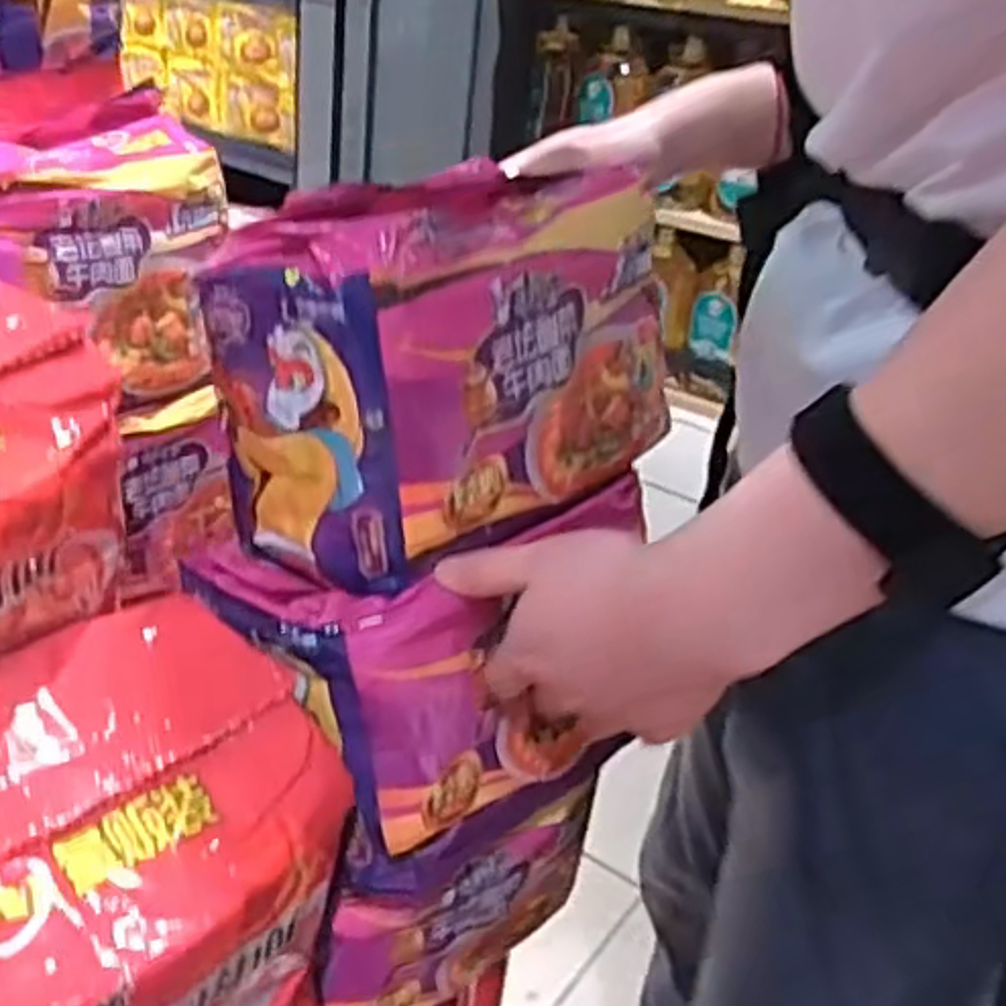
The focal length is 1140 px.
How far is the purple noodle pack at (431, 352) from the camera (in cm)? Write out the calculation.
Endpoints: (215, 377), (665, 377)
Physical size ~ 20.1 cm
Size in the image = 665 - 215 = 450 px
Distance from the camera = focal length * physical size / size in the image = 1140 * 20.1 / 450 = 50.9 cm
